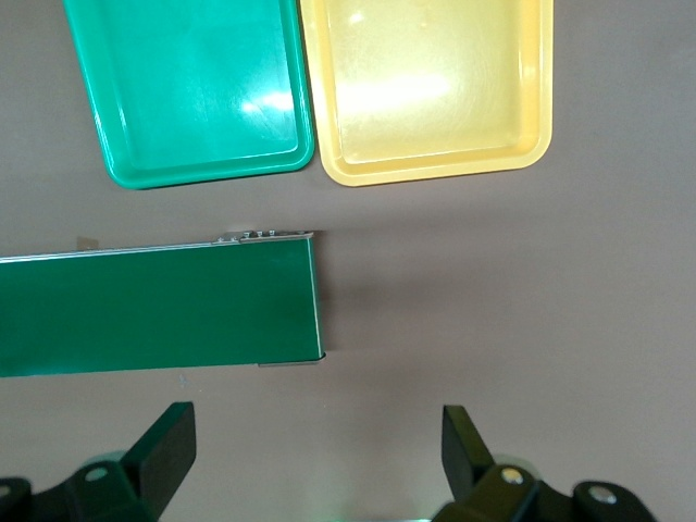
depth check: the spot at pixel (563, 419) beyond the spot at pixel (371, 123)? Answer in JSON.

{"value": true}

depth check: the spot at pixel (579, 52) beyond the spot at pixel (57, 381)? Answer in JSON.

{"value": false}

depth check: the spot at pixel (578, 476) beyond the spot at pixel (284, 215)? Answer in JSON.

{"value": true}

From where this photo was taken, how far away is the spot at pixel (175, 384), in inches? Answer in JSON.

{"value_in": 23.8}

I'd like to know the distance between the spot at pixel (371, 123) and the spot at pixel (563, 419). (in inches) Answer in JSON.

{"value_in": 19.5}

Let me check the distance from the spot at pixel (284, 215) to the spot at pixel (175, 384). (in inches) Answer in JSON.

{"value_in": 11.7}

